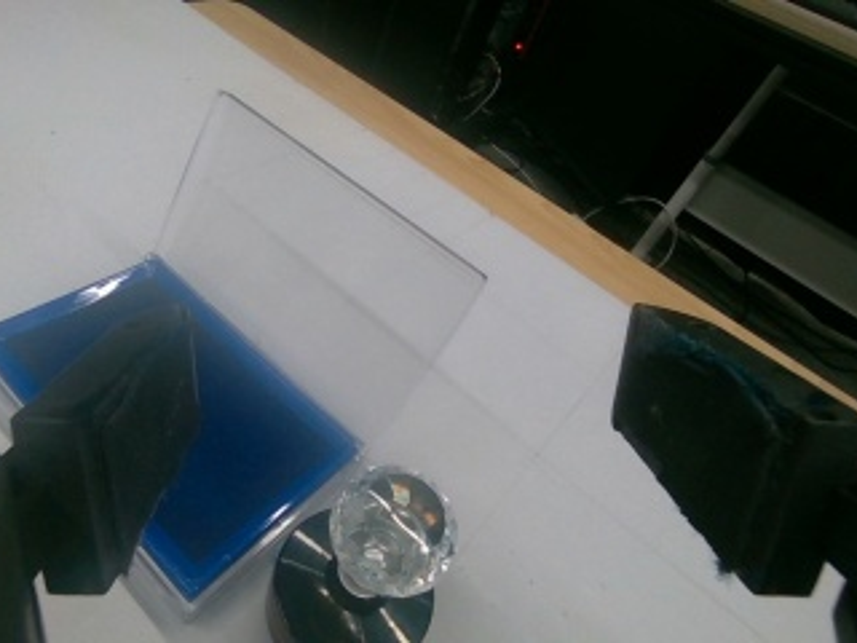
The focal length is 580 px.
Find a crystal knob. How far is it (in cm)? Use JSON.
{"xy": [392, 531], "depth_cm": 14.7}
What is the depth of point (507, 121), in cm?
191.8
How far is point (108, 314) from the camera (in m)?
0.244
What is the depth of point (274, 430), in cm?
22.4
